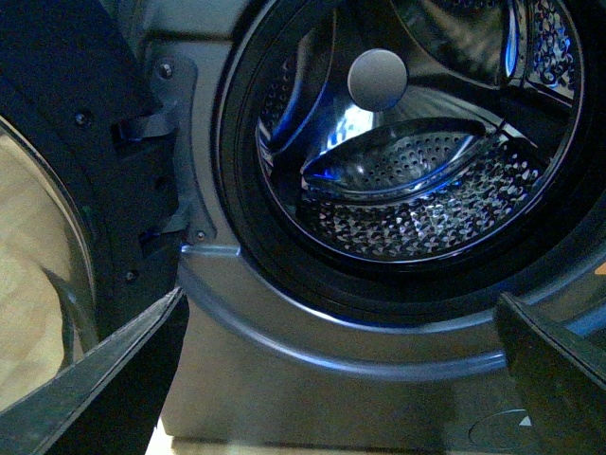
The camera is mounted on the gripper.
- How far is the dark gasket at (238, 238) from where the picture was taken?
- 36.1cm
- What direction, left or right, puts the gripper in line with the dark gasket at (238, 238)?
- left
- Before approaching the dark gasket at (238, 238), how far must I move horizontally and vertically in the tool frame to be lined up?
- left by 7.2cm; down by 11.8cm
